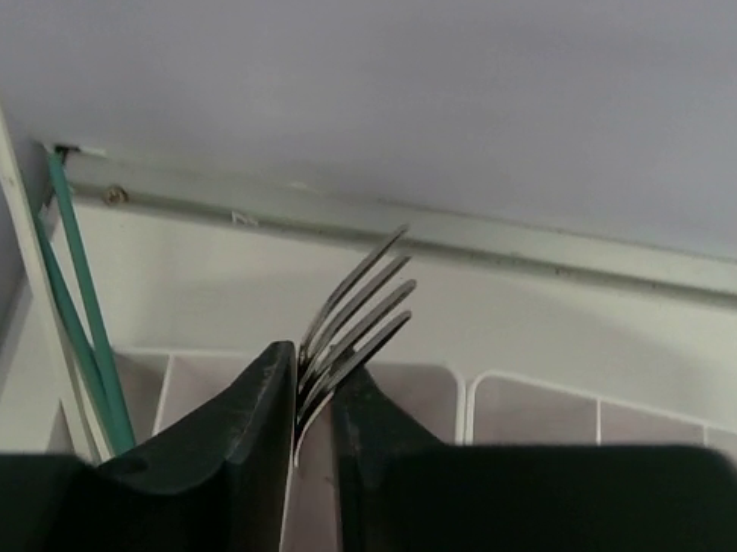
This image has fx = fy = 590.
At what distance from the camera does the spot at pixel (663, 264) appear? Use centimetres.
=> 35.1cm
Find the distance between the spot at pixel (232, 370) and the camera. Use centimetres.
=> 21.7cm
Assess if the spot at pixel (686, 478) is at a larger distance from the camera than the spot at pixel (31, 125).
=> No
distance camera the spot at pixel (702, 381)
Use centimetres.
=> 32.2cm
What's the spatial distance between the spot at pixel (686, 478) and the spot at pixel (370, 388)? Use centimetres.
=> 7.8cm
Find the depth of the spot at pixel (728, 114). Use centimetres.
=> 24.2cm
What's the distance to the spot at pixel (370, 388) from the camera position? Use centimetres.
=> 11.0cm
